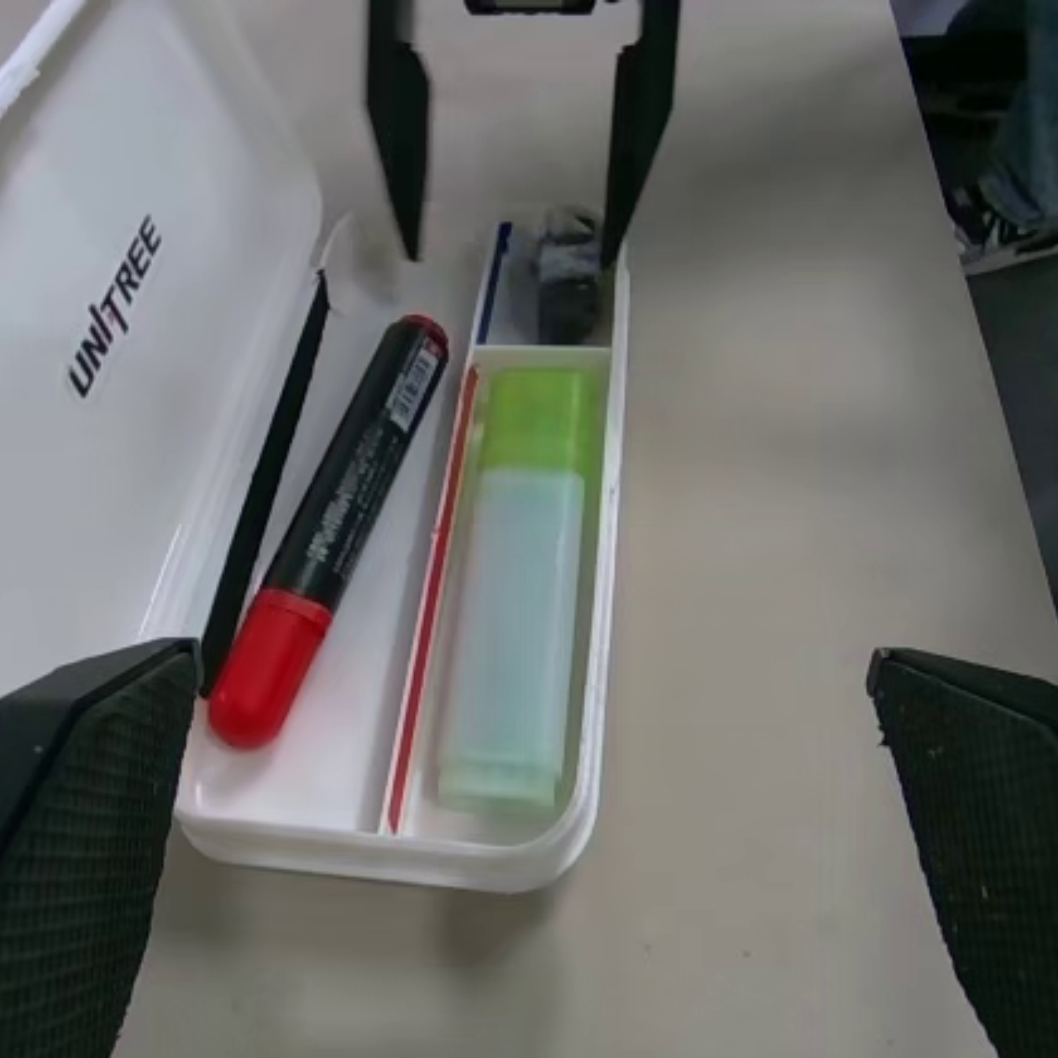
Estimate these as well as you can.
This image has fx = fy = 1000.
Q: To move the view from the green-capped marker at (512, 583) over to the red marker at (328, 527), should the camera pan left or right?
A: left
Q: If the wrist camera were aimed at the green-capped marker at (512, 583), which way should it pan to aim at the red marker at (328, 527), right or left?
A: left
